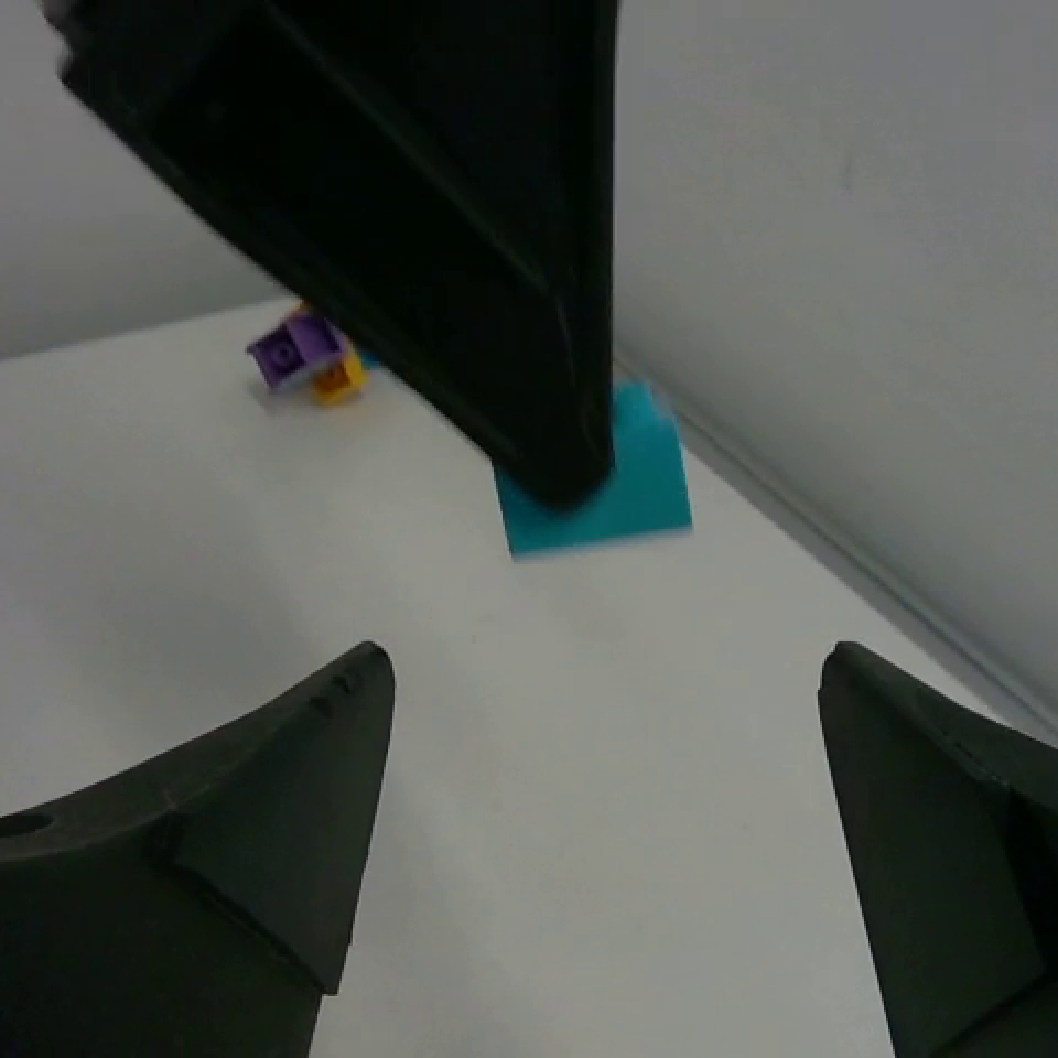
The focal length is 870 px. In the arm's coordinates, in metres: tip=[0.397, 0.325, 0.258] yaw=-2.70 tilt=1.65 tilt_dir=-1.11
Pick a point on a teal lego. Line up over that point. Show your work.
Teal lego: pixel (607, 494)
Spot straight below the gripper: below the image
Offset right in the image ≈ -0.005 m
Offset up in the image ≈ 0.017 m
Image right, in the arm's axes = (cos(yaw), sin(yaw)) = (cos(-2.70), sin(-2.70)) = (-0.904, -0.427)
Image up, in the arm's axes = (-sin(yaw), cos(yaw)) = (0.427, -0.904)
Move = offset right * image right + offset up * image up = -0.005 * (-0.904, -0.427) + 0.017 * (0.427, -0.904) = (0.012, -0.013) m
New position = tip + move = (0.397, 0.325) + (0.012, -0.013) = (0.409, 0.312) m
Length of the move = sqrt(0.012^2 + (-0.013)^2) = 0.018 m
Lined up before the move (within 0.02 m)? 0.018 < 0.02, so yes
